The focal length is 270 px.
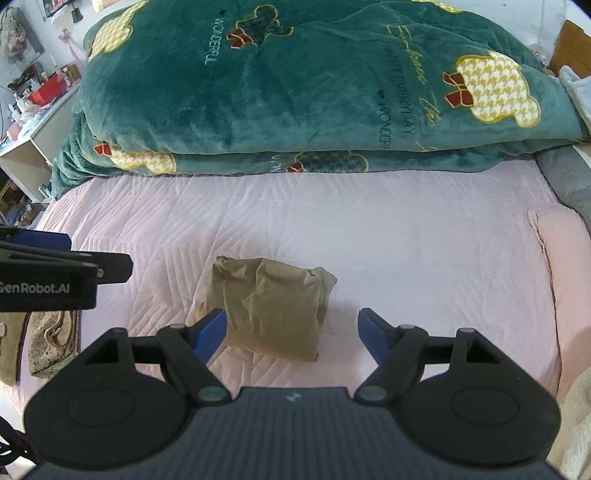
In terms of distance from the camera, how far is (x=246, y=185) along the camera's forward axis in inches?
23.42

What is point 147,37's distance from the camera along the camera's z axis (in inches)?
16.53

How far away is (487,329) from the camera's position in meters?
0.39

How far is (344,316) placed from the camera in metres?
0.43

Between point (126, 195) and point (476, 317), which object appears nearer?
point (476, 317)

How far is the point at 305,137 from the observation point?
48.8 cm

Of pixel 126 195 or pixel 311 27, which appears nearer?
pixel 311 27

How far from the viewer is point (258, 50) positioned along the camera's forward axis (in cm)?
46.4

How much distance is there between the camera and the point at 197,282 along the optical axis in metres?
0.49

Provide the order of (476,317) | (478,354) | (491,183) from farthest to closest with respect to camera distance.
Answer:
(491,183) > (476,317) > (478,354)

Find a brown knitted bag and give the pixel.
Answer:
(52, 340)

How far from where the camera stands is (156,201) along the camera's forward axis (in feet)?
1.98

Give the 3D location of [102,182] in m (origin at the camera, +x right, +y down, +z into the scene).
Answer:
(-0.586, -0.207, 0.671)

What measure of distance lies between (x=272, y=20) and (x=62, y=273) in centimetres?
66.1

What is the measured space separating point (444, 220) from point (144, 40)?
0.78m

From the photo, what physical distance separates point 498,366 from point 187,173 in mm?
677

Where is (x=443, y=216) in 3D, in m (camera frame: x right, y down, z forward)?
(0.309, -0.069, 0.508)

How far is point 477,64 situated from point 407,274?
0.49 meters
